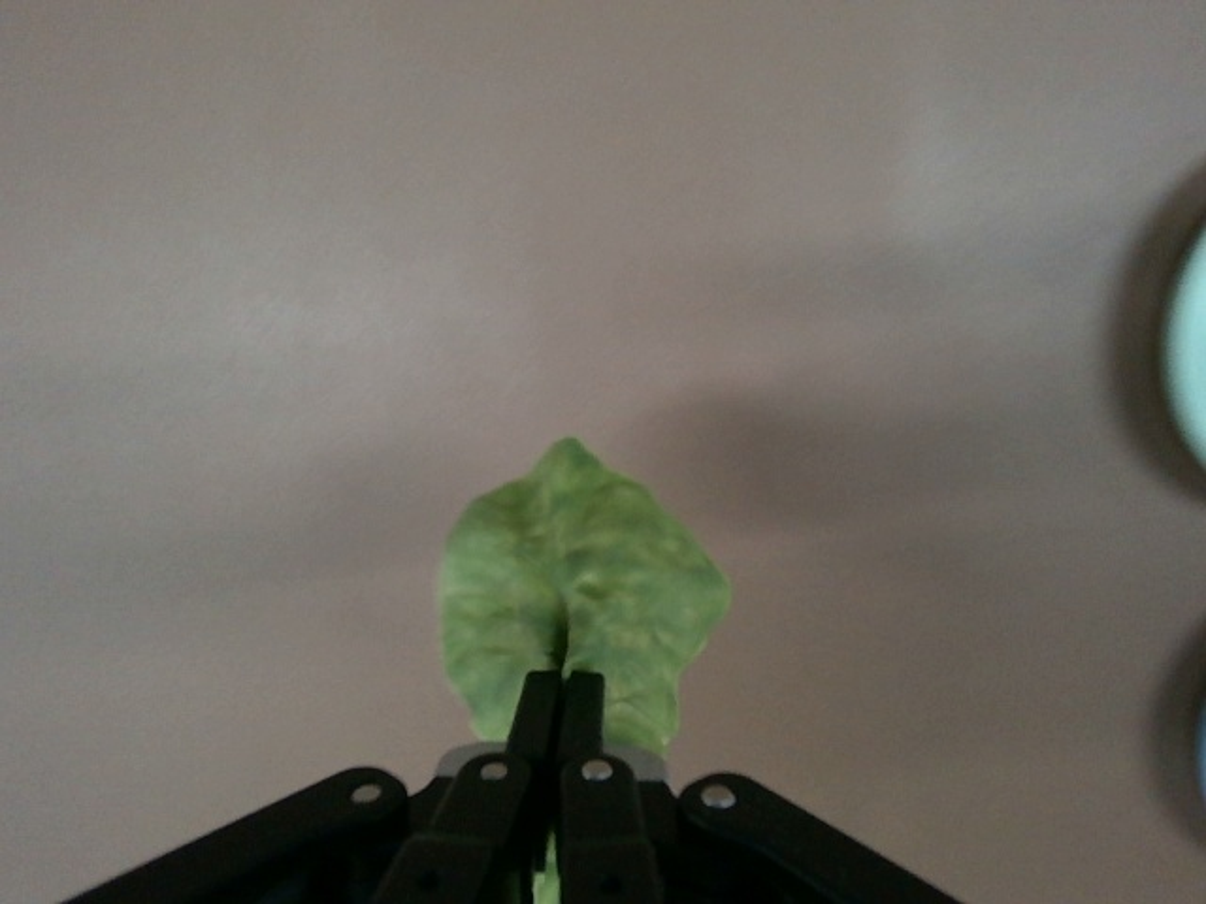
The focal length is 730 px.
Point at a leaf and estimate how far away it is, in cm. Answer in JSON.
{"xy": [581, 605], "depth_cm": 17.6}
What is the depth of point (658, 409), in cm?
36.9
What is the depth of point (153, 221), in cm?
34.9
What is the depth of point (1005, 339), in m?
0.362
